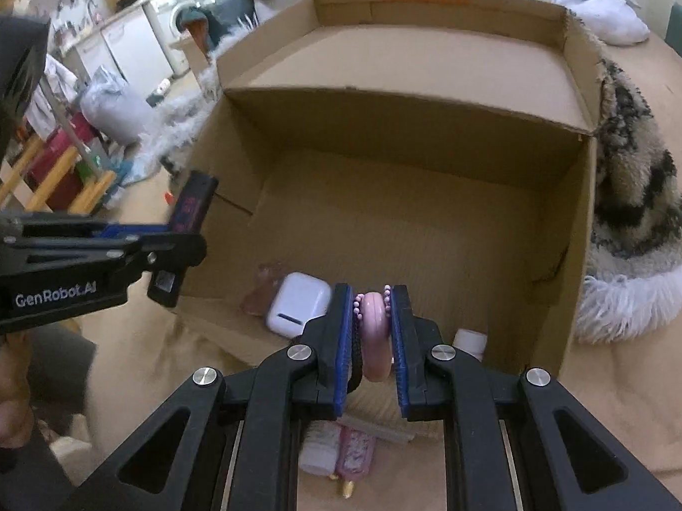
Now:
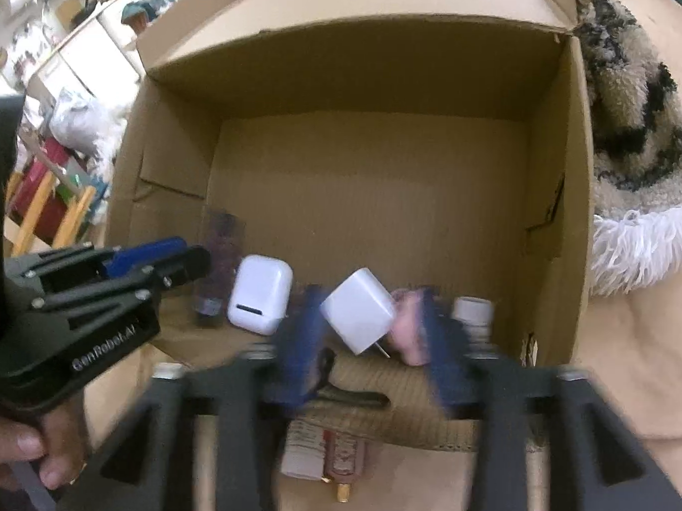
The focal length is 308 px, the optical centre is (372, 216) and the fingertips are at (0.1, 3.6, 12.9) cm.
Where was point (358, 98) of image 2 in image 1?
[410, 154]
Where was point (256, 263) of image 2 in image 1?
[300, 280]
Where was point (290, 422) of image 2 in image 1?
[313, 422]
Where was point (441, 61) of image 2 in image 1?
[486, 140]
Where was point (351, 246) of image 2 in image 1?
[388, 278]
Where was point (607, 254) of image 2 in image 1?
[596, 308]
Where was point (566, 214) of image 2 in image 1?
[567, 273]
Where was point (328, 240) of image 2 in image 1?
[368, 270]
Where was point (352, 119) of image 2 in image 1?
[400, 170]
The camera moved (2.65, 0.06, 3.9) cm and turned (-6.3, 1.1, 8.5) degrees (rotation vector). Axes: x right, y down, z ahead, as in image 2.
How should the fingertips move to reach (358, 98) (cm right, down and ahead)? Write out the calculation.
Same point in image 1: (410, 154)
Lens distortion: small
Corrected for the turn = (410, 154) rotated by (6.3, -1.1, -8.5) degrees = (393, 113)
Shift in x = 393 - 358 = 35 px
Pixels from centre = 393 - 372 = 21 px
Depth = (focal length * move right - pixels from centre * move ahead) / shift = (308 * 2.65 - 21 * 3.9) / 35 = (816.2 - 81.9) / 35 = 734.3 / 35 = 21.0 cm
Right of the camera ~ -1.0 cm
Down from the camera ~ -8.5 cm
Offset = (right, down, depth) - fingertips = (-1.0, -8.5, 21.0) - (0.1, 3.6, 12.9) = (-1.1, -12.1, 8.1) cm
Would closing now pinch that exact spot? no
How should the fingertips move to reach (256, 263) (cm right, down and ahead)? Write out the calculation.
Same point in image 1: (300, 280)
Lens distortion: too large to triangulate
Depth by eye ~ 20.3 cm
Right of the camera ~ -8.1 cm
Down from the camera ~ 3.3 cm
Offset = (right, down, depth) - fingertips = (-8.1, 3.3, 20.3) - (0.1, 3.6, 12.9) = (-8.2, -0.3, 7.4) cm
Would closing now pinch that exact spot? no
